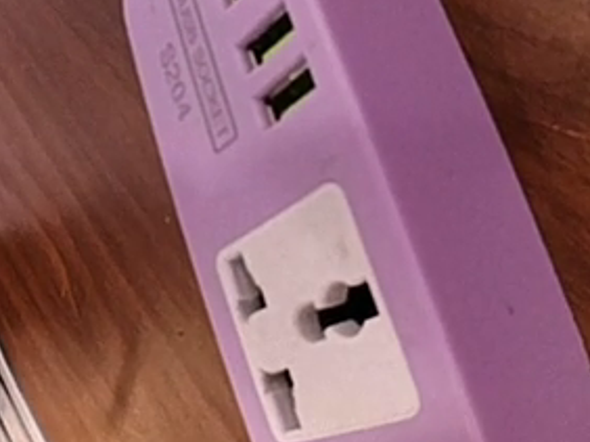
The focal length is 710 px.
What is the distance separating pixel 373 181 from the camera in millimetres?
92

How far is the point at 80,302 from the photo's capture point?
241mm

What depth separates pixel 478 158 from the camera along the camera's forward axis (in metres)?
0.102

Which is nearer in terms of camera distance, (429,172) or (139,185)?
(429,172)

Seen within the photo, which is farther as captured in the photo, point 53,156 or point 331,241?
point 53,156

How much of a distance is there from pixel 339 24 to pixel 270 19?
0.042 feet

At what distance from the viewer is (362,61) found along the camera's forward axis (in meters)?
0.097

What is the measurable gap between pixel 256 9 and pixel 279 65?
1.0 centimetres

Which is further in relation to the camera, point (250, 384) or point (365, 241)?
point (250, 384)

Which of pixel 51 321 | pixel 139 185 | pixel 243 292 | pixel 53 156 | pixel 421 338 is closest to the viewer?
pixel 421 338

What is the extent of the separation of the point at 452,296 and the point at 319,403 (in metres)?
0.028

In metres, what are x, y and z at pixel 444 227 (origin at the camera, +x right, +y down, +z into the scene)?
(0.020, 0.001, 0.094)

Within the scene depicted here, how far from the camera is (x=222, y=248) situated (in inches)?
4.57

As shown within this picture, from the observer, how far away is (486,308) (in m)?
0.092

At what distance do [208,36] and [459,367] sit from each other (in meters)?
0.066

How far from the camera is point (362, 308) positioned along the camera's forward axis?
99 millimetres

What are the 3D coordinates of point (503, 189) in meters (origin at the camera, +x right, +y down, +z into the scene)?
(0.031, -0.004, 0.103)

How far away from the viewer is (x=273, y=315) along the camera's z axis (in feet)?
0.355

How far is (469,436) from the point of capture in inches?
3.33

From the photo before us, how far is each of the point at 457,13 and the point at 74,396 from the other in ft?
0.690

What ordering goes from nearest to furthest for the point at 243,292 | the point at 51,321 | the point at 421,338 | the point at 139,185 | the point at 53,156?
the point at 421,338, the point at 243,292, the point at 139,185, the point at 53,156, the point at 51,321

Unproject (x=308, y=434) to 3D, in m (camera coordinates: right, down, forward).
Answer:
(0.002, 0.033, 0.106)

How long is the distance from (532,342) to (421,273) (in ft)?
0.069
